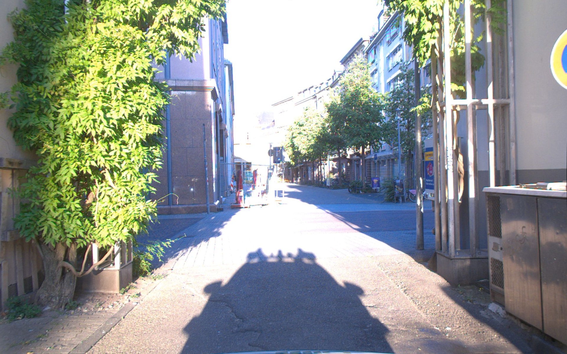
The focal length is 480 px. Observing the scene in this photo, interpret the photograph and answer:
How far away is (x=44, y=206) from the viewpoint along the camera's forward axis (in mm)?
5635

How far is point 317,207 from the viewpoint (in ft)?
75.1

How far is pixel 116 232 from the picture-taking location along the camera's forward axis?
560cm

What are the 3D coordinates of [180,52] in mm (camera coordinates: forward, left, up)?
(7078, 1602, 1716)

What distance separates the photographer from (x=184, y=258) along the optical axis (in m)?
8.74

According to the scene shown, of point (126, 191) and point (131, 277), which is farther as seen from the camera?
point (131, 277)

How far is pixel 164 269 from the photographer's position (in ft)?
25.4

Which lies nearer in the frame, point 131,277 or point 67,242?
point 67,242

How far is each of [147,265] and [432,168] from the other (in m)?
4.97

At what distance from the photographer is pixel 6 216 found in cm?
521

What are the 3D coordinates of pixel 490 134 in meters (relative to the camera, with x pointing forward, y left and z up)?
(7.14, -3.04, 0.57)

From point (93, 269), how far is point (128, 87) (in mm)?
2220

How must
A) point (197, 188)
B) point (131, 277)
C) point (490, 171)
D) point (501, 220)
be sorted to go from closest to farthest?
point (501, 220) < point (131, 277) < point (490, 171) < point (197, 188)

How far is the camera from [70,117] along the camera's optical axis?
563 centimetres

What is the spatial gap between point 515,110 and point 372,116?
111 feet

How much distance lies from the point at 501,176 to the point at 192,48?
4.72 meters

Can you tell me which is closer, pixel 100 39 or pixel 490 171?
pixel 100 39

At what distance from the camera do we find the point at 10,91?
18.0 feet

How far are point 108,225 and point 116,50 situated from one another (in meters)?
2.04

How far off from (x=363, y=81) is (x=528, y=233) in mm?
37777

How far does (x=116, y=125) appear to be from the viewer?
5853mm

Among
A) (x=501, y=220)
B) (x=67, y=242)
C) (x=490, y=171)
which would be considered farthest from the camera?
(x=490, y=171)

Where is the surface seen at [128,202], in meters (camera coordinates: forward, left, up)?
(6.00, 2.01, -0.34)
